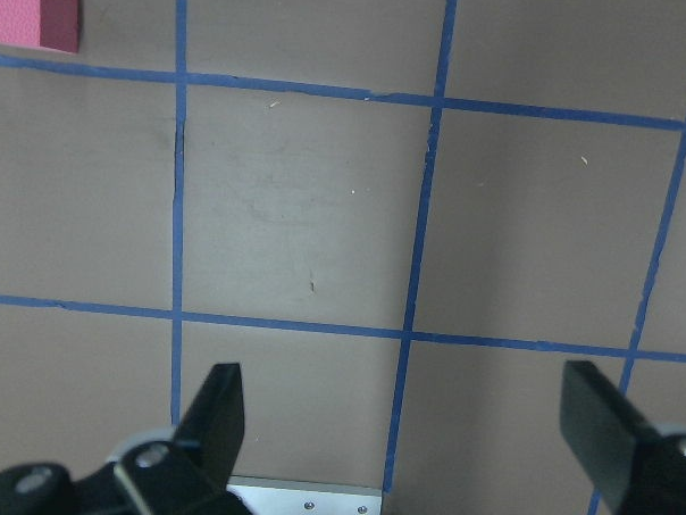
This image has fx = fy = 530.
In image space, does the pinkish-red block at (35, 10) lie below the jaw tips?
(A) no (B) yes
(A) no
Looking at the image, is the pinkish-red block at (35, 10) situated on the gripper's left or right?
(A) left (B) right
(A) left
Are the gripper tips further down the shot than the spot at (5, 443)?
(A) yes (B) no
(B) no
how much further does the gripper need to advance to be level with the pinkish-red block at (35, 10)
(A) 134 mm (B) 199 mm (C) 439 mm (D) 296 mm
(D) 296 mm
